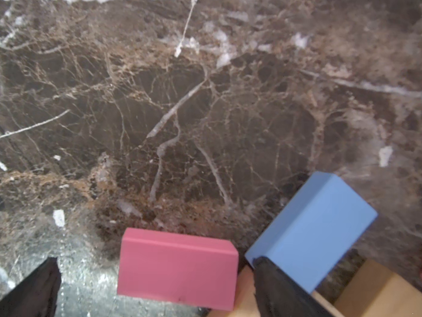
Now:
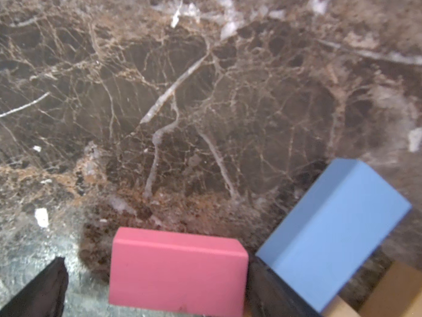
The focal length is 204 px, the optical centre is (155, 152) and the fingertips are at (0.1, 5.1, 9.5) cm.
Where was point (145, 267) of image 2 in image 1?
[150, 262]
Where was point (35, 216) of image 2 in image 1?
[53, 216]
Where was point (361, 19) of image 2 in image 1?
[336, 53]
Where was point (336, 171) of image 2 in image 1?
[314, 183]
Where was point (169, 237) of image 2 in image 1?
[170, 237]
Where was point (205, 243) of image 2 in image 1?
[202, 243]
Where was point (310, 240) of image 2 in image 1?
[292, 242]
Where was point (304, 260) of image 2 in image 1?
[287, 259]
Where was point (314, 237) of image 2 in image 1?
[295, 239]
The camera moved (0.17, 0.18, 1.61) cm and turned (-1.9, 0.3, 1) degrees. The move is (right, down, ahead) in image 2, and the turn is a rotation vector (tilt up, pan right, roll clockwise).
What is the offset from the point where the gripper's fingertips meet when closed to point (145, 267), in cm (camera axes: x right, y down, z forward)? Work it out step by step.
Match in image 1: (150, 262)
Lens distortion: small, but non-square pixels can throw off triangulation
Estimated depth ≈ 8.9 cm
Right of the camera ≈ -0.4 cm
Down from the camera ≈ 4.7 cm
From the fingertips = (right, down, depth) - fingertips = (-0.4, 4.7, 8.9) - (0.1, 5.1, 9.5) = (-0.5, -0.4, -0.6) cm
Between the fingers? yes
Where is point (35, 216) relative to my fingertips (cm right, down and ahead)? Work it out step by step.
Match in image 1: (53, 216)
Lens distortion: small
Without the rotation = (53, 216) rotated by (1.9, -0.3, -1) degrees = (54, 211)
Shift in x = 54 - 35 = 19 px
Pixels from centre = 54 - 155 = -101 px
Depth = (focal length · move right - pixels from centre · move ahead) / shift = (204 · 0.17 - (-101) · 1.61) / 19 = (34.68 - (-162.61)) / 19 = 197.29 / 19 = 10.4 cm
Right of the camera ≈ -6.1 cm
Down from the camera ≈ 3.0 cm
From the fingertips = (right, down, depth) - fingertips = (-6.1, 3.0, 10.4) - (0.1, 5.1, 9.5) = (-6.2, -2.1, 0.9) cm
Between the fingers? no
